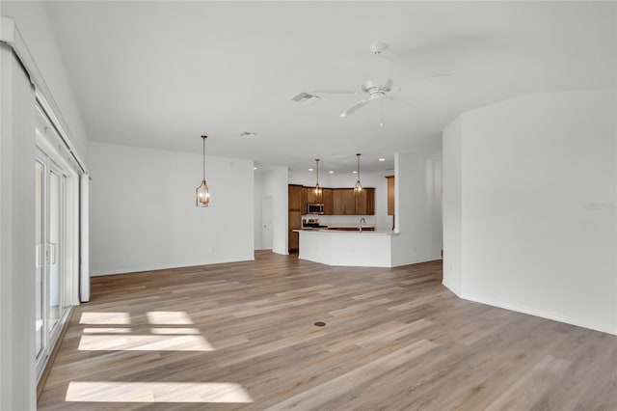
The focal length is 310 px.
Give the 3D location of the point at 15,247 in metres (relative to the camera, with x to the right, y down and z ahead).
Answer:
(-1.42, 0.20, 1.51)

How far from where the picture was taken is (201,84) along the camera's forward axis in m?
3.65

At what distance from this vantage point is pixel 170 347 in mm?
3205

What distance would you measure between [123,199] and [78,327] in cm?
387

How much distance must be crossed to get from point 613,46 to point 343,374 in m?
3.81

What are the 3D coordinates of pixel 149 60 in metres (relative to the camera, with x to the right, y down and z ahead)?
(-1.56, -1.43, 3.07)

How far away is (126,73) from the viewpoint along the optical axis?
11.1 feet

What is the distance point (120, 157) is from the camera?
22.8 feet

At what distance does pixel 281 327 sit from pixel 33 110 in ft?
10.0

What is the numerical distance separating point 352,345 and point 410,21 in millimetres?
3001

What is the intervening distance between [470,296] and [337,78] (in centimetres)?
381

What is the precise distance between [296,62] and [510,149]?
3277 mm

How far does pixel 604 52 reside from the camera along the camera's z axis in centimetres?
296

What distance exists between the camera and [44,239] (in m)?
2.75

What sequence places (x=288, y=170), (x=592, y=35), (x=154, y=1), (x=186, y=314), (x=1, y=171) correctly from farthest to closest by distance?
1. (x=288, y=170)
2. (x=186, y=314)
3. (x=592, y=35)
4. (x=154, y=1)
5. (x=1, y=171)

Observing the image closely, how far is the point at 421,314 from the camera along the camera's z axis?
4.18 m

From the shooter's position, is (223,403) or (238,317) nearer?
(223,403)

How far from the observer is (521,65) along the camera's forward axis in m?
3.21

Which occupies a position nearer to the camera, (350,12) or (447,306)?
(350,12)

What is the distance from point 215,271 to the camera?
7176mm

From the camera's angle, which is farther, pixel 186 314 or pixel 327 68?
pixel 186 314

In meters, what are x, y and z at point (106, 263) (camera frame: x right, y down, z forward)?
(-4.37, 1.26, 6.75)

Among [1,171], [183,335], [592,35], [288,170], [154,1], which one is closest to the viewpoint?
[1,171]
